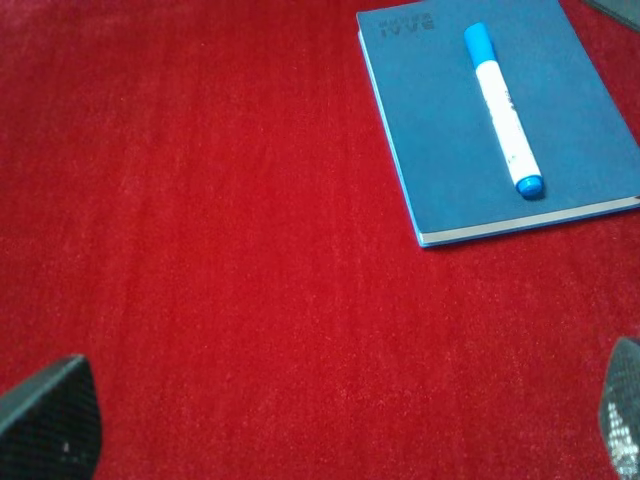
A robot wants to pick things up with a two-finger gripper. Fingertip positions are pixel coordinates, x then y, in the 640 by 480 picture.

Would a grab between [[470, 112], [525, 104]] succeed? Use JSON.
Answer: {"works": true}

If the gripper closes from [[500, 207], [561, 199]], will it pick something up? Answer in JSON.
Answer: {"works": false, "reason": "slips"}

